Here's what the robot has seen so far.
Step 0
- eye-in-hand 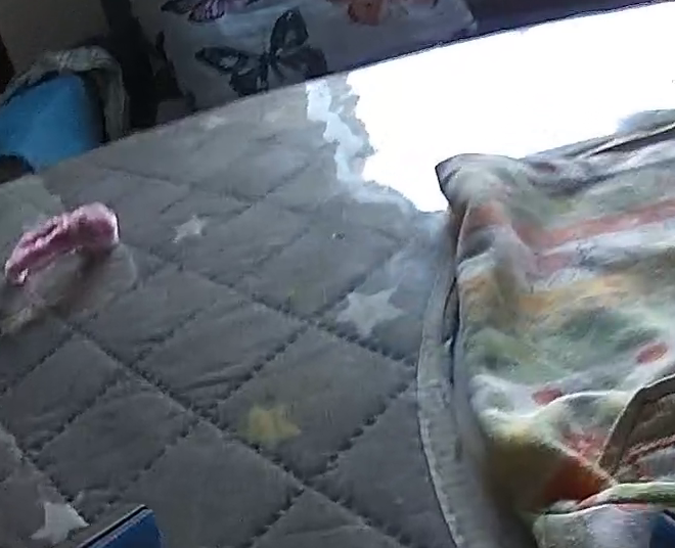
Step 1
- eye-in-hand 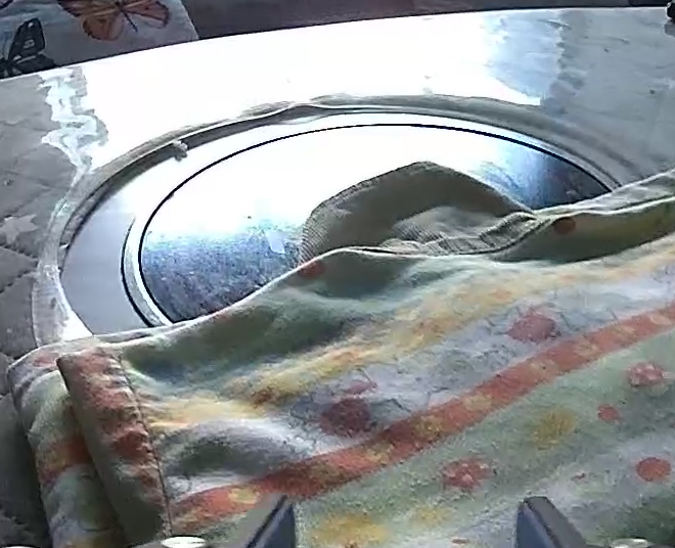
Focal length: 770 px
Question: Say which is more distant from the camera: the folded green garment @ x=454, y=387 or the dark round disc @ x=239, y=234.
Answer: The dark round disc

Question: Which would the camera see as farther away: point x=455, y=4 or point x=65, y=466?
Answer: Point x=455, y=4

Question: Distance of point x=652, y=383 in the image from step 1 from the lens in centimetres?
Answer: 20.1 cm

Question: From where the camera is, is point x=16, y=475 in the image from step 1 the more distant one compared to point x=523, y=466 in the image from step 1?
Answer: Yes

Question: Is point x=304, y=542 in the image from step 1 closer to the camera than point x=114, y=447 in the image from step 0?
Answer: Yes

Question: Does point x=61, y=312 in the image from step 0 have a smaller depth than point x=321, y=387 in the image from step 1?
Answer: No

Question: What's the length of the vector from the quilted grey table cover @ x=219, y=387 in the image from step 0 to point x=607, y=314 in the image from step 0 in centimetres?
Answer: 13.5 cm

